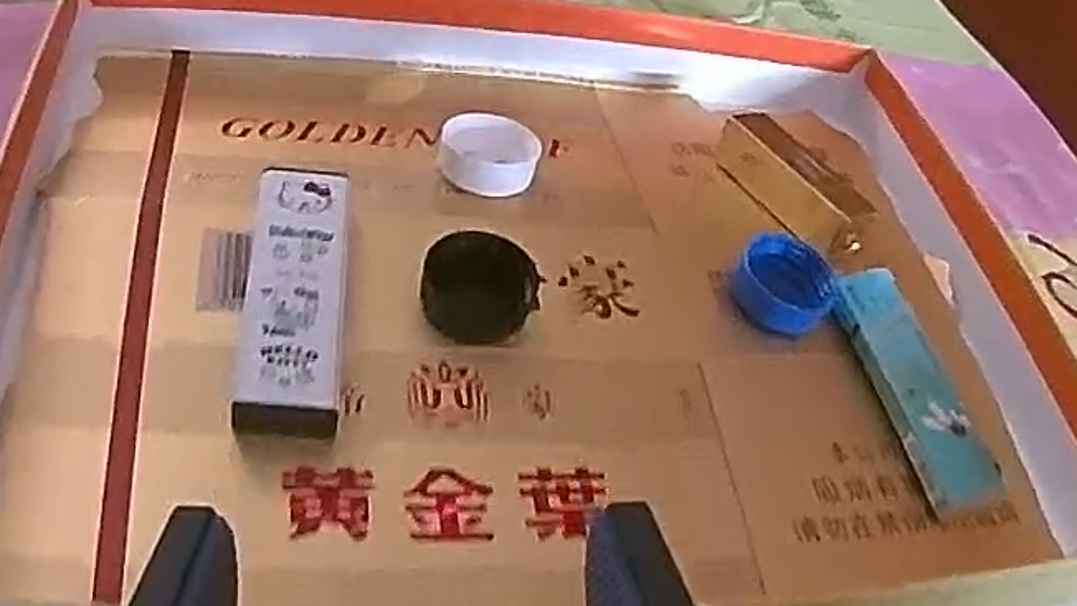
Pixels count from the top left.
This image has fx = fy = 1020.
From the black cap at pixel [474, 284], the spot where the white cap at pixel [491, 152] is lies, in the camera's frame, 1 centimetre right, 4 centimetres up and 4 centimetres forward.
The vertical direction in the picture that takes the blue cap at pixel [785, 281] to the blue lighter at pixel [917, 388] is down.
The horizontal direction the gold box at pixel [801, 174] must move in the image to reach the black cap at pixel [474, 284] is left.
Relative to the white lighter at pixel [289, 298], the gold box at pixel [801, 174] is on the right in the image.
Toward the gold box at pixel [801, 174], the white lighter at pixel [289, 298] must move in the image in this vertical direction: up.
If the robot picked up the blue lighter at pixel [917, 388], it would carry it to the black cap at pixel [474, 284] by moving it to the left in the frame.
